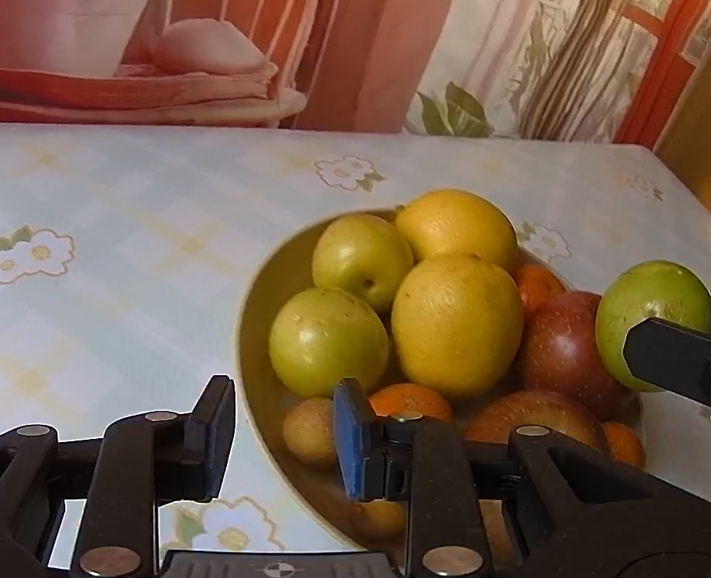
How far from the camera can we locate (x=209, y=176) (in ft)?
1.049

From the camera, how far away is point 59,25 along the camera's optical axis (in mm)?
350

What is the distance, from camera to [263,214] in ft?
1.020

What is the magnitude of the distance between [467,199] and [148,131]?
0.666 ft

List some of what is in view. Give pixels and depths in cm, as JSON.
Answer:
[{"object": "bowl", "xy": [253, 349], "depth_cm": 21.9}, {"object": "green fruit", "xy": [652, 309], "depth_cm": 17.1}]

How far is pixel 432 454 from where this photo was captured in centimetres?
9.3

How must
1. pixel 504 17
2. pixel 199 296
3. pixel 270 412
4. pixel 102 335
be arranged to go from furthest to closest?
pixel 504 17 → pixel 199 296 → pixel 102 335 → pixel 270 412

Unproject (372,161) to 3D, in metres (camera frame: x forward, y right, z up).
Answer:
(0.382, 0.012, 0.084)

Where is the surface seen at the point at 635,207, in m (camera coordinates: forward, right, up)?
(0.456, 0.241, 0.065)

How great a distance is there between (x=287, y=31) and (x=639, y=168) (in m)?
0.359

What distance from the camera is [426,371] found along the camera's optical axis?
224 mm

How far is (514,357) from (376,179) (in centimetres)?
17.6

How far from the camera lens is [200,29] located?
0.396m

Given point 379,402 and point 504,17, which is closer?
point 379,402

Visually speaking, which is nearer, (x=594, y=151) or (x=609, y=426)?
(x=609, y=426)

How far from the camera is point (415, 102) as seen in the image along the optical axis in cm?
53.6

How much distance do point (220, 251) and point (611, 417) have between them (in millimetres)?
199

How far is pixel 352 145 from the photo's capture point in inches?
15.31
